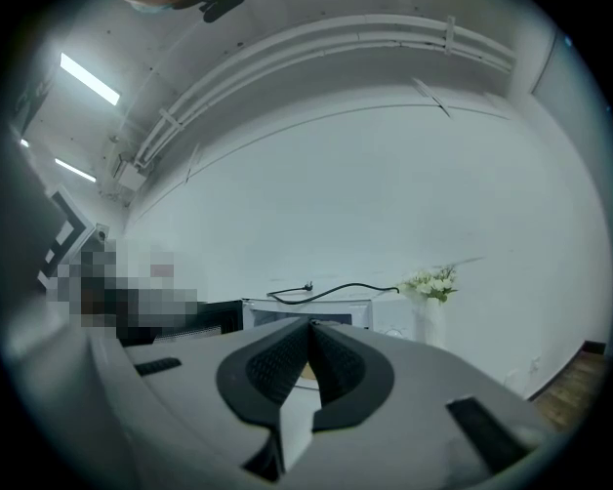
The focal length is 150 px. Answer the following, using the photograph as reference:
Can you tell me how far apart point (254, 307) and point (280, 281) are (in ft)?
1.165

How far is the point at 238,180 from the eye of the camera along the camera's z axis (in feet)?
3.621

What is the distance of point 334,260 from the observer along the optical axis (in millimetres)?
710

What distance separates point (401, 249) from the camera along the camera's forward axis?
24.10 inches

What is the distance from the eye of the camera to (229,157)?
1.252m

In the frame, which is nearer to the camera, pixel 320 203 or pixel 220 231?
pixel 320 203

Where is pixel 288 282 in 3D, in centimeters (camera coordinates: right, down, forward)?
(-9.6, 20.0, 76.5)

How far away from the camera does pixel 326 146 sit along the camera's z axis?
89.1cm

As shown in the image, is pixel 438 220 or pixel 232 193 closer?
pixel 438 220

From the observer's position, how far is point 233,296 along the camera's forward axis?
87.1 centimetres

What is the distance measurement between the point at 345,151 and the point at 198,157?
1.886 m

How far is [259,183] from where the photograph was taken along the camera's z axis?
1.009 metres

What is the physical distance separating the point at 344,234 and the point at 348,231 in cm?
2.9

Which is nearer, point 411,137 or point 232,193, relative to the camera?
point 411,137

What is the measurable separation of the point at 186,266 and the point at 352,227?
1401mm

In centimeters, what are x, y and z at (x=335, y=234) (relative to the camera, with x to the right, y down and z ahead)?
(14.7, -5.2, 73.9)

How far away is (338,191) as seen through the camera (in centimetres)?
78.8

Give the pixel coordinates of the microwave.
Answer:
(308, 312)
